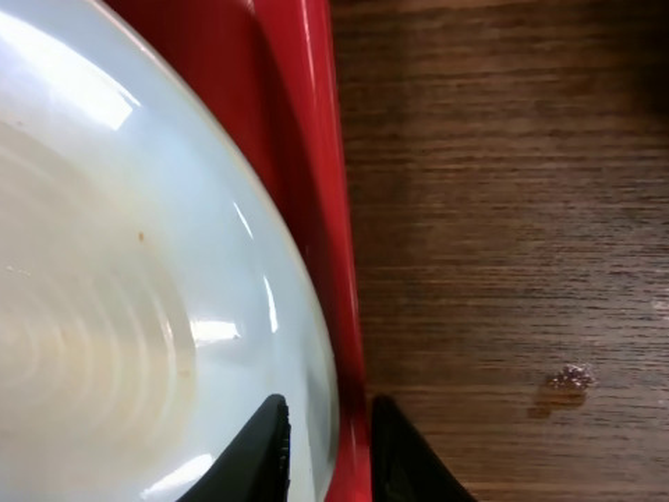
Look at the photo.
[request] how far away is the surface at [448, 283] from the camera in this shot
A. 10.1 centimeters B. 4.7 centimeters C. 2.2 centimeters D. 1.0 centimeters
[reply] A.
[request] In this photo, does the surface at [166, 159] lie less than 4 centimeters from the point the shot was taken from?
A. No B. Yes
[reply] A.
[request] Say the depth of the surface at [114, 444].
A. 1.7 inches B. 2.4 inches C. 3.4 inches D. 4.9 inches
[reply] D.
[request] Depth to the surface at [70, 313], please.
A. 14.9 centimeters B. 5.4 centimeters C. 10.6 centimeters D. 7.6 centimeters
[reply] C.
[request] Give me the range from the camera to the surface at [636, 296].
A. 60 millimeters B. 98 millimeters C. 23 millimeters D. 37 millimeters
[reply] B.
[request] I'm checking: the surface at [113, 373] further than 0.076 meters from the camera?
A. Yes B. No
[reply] A.
